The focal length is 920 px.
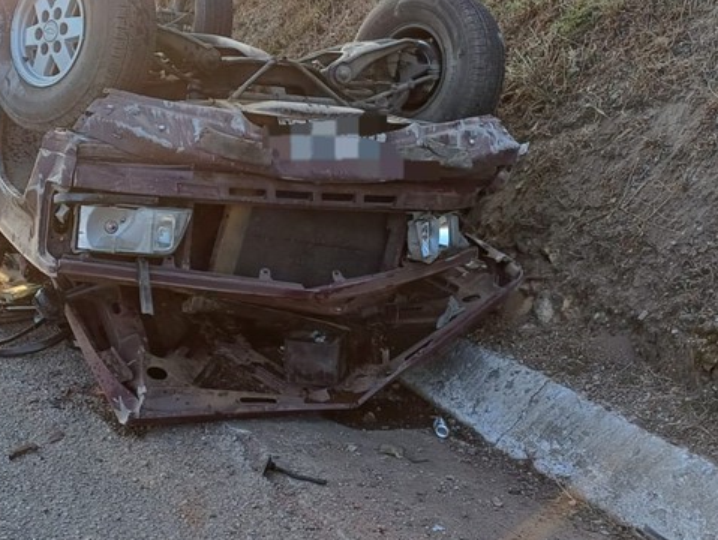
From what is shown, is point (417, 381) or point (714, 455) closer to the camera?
point (714, 455)

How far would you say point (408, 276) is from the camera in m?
3.77

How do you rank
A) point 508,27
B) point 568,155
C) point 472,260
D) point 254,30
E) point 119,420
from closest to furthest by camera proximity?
point 119,420 → point 472,260 → point 568,155 → point 508,27 → point 254,30

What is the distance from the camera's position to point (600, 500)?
355 cm

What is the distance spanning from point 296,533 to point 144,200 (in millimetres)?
1297

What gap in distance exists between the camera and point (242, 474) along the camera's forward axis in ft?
10.8

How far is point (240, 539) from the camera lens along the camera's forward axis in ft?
9.61

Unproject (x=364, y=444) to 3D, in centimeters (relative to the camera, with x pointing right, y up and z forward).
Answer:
(2, -70, 377)

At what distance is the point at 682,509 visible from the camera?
3384 millimetres

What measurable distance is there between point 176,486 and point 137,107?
4.45 feet

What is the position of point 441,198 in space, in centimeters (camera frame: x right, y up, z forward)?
(33, 29, 375)

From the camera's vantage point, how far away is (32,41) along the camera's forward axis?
4.00 metres

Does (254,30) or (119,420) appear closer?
(119,420)

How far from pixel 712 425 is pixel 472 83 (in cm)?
188

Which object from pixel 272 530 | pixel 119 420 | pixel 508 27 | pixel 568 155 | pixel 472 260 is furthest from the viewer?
pixel 508 27

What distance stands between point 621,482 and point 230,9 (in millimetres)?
3665

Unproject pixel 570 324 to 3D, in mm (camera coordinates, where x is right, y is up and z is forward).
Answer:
(977, -250, 4405)

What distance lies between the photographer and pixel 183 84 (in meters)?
4.44

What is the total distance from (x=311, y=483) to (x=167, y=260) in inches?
38.3

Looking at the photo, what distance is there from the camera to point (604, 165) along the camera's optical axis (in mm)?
4804

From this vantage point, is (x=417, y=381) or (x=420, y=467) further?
(x=417, y=381)

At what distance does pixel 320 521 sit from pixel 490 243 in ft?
7.51

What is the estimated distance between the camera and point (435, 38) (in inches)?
187
